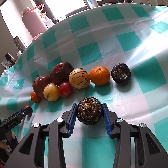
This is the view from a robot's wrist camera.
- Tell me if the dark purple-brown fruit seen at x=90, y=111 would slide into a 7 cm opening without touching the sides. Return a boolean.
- true
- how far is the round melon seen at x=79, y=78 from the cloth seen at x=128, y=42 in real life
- about 15 cm
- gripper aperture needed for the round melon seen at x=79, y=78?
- about 4 cm
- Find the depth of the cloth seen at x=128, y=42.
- about 16 cm
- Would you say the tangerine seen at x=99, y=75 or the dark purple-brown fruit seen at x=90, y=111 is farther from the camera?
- the tangerine
